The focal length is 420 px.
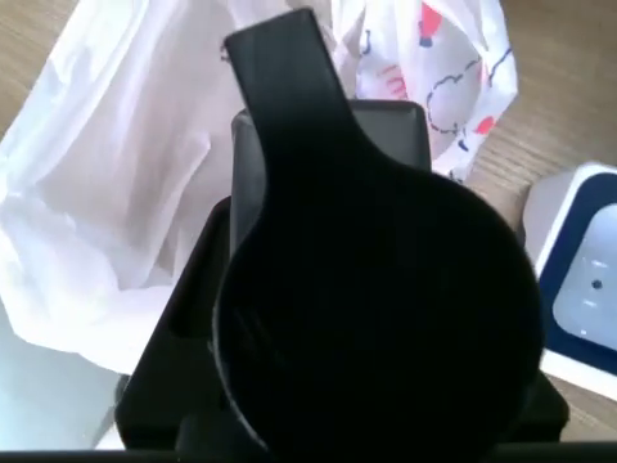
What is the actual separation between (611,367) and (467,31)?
0.18 m

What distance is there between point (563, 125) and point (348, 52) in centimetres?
14.2

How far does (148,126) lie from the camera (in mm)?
292

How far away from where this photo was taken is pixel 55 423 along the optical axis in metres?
1.17

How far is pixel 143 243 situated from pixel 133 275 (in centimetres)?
2.5

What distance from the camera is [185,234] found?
30.1 centimetres

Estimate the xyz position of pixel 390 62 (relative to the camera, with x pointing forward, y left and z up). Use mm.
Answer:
(277, -52, 110)

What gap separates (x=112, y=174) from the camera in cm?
29.1

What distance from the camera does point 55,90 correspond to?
0.24 m

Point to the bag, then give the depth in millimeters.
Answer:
[106,192], 293 millimeters

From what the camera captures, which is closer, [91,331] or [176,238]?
[91,331]

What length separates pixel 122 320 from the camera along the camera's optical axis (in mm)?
227

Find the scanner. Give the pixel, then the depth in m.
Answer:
(616, 290), 0.207 m

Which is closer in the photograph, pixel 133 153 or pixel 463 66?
pixel 463 66

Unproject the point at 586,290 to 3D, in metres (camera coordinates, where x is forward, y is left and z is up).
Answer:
(0.210, -0.131, -0.028)

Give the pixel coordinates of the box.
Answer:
(392, 124)

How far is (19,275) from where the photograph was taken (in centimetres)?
23.7

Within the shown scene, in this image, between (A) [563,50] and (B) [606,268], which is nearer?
(B) [606,268]

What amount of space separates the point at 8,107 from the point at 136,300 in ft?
0.82

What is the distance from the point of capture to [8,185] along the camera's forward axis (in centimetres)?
23.6
